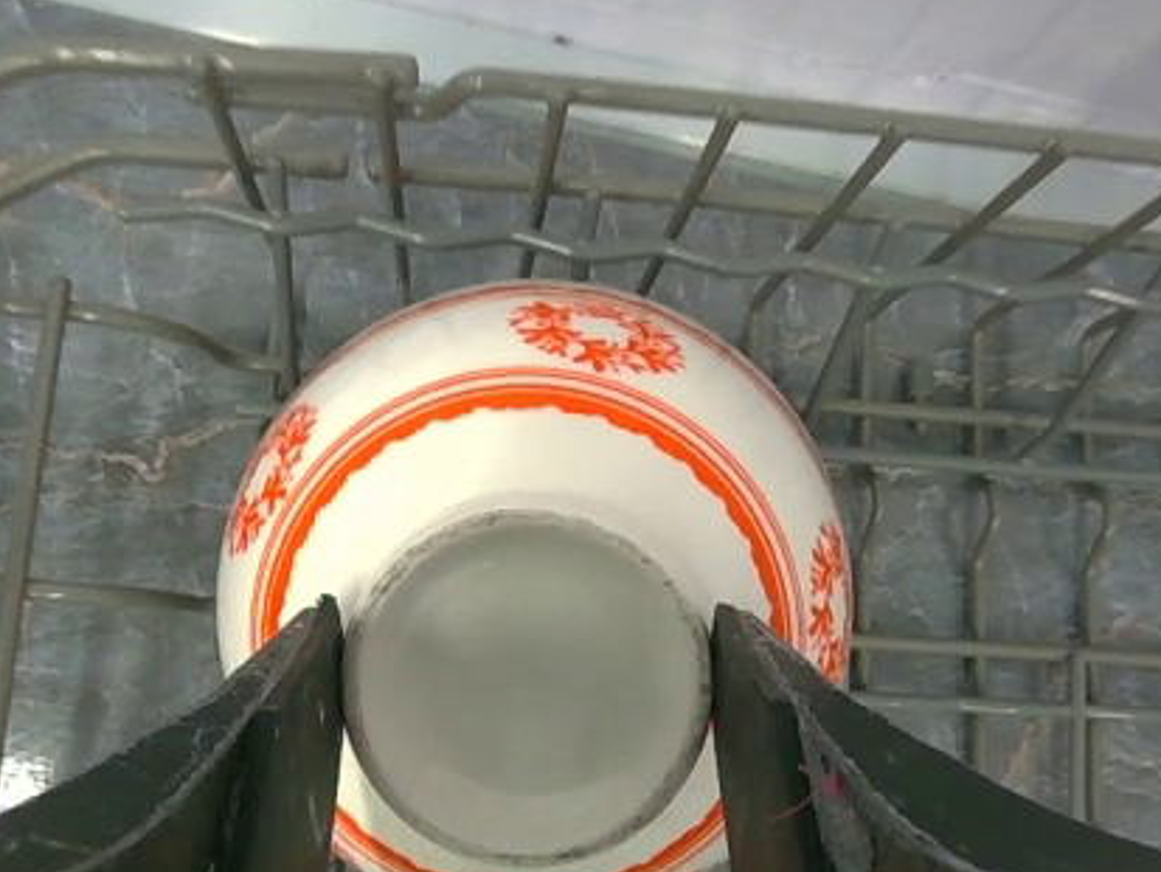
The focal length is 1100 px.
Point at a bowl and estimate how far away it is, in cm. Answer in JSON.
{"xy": [529, 482], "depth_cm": 14.8}
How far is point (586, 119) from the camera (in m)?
0.287
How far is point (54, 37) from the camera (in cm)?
27.8
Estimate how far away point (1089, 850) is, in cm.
7.1
